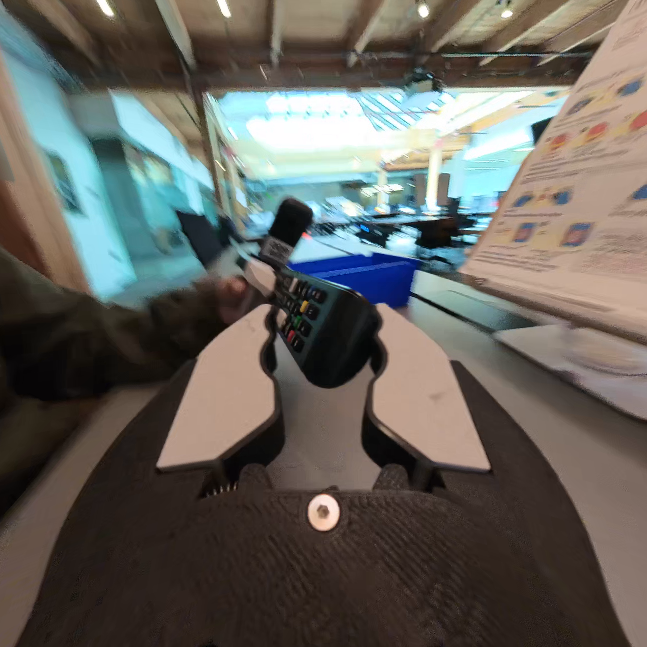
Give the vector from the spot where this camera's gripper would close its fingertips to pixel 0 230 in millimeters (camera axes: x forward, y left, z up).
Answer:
(506, 775, 215)

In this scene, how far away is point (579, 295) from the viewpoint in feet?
0.919

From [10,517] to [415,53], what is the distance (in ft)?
19.727

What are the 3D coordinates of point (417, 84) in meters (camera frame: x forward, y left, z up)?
(4.373, -1.506, 3.852)

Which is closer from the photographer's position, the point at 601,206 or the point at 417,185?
the point at 601,206

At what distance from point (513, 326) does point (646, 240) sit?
250 millimetres

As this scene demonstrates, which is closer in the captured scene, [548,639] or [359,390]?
[548,639]

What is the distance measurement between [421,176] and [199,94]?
3.882 metres

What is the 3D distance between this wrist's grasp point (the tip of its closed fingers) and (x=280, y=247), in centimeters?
23.8

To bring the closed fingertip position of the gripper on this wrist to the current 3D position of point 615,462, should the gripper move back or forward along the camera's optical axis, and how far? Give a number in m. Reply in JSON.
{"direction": "forward", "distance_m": 0.084}

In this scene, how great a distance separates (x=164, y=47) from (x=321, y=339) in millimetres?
5939

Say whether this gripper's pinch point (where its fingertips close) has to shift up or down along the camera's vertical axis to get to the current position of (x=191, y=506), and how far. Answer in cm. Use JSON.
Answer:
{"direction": "down", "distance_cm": 4.2}

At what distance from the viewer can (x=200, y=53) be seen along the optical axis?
3.985 meters

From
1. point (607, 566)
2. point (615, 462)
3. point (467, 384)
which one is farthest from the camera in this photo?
point (615, 462)

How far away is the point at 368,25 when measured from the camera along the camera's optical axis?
3.564m

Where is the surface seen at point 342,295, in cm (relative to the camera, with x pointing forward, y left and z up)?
(11.8, -0.8, 1.2)

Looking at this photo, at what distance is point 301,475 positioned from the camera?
0.777 ft

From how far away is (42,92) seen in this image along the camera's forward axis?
3.491 m

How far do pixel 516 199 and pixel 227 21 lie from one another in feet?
17.066

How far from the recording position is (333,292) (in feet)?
0.405

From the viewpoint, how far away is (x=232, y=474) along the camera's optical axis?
0.065m

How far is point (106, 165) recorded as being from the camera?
4494 mm

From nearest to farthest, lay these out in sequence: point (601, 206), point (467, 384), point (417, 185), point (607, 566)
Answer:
point (467, 384) < point (607, 566) < point (601, 206) < point (417, 185)

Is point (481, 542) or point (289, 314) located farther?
point (289, 314)

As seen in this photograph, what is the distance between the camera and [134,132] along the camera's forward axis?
178.25 inches

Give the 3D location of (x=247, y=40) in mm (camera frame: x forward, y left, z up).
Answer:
(3943, 1099, 4114)

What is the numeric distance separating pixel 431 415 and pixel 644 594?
0.215 meters
